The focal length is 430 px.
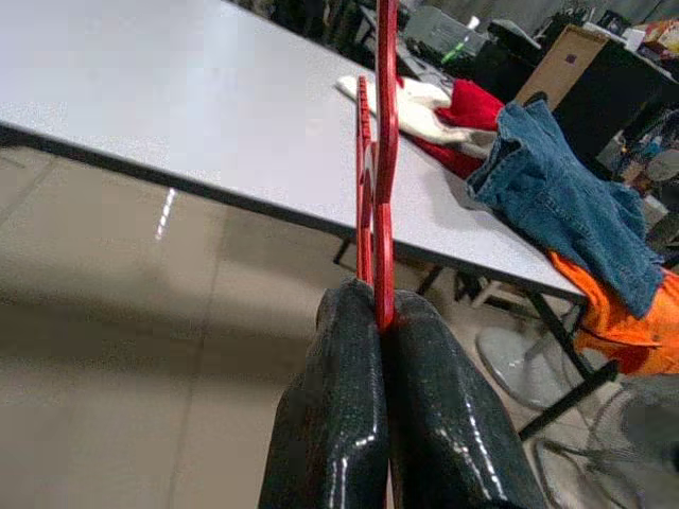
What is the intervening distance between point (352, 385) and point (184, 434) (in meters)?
1.025

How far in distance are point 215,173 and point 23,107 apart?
16.0cm

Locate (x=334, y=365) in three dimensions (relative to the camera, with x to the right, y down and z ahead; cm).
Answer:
(-0.1, 1.7, 6.5)

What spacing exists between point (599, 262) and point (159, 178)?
57.7 centimetres

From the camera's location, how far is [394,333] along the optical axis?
0.253ft

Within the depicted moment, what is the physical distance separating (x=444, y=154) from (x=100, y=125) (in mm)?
533

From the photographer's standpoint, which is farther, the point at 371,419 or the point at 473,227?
the point at 473,227

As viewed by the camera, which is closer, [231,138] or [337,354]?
[337,354]

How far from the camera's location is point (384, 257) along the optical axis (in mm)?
82

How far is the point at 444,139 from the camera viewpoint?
0.731 metres

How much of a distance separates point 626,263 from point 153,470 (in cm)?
93.2

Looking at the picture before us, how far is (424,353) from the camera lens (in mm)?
68

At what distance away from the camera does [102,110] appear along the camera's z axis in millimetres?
403

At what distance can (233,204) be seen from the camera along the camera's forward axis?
405 mm

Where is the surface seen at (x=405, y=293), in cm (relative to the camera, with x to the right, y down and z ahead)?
(1.3, 0.8, 8.9)

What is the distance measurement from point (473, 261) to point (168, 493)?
2.499 feet

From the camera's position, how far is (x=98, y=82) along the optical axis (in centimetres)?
43.8

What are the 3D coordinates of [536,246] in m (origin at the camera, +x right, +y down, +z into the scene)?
(0.291, -0.011, 0.644)

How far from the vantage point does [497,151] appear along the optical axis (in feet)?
1.959

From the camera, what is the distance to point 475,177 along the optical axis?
0.624m

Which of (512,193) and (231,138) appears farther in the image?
(512,193)

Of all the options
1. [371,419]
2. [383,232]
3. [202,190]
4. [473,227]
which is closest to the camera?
[371,419]

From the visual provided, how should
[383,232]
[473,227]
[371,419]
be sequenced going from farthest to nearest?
[473,227]
[383,232]
[371,419]
